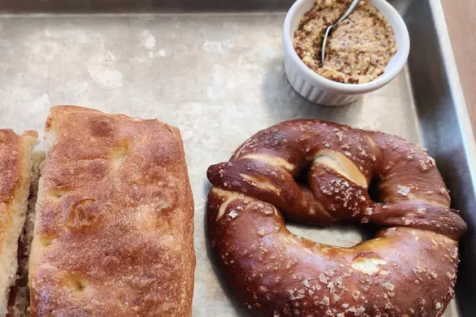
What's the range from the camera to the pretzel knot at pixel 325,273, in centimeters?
35.0
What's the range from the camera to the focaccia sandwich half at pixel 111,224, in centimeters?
34.2
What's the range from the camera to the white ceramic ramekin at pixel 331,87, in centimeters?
39.0
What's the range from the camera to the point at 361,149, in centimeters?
37.9
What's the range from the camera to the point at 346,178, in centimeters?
37.4
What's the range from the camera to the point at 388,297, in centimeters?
34.4
